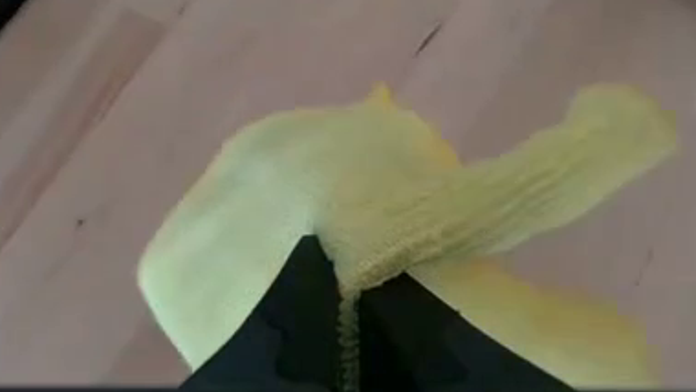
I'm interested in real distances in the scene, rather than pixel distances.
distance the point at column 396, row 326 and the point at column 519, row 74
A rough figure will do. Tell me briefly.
~319 mm
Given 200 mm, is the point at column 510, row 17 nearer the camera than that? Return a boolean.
false
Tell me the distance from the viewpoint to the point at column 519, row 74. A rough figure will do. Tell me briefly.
Depth: 367 mm.
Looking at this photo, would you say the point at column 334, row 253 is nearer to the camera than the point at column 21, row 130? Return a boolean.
true
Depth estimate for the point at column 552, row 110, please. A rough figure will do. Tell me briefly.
363 mm or so.
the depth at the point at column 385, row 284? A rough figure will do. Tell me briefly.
Looks like 91 mm.
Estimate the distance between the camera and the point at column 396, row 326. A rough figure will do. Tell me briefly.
It's about 75 mm away.
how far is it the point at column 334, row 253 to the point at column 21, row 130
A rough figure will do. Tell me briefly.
My estimate is 307 mm.
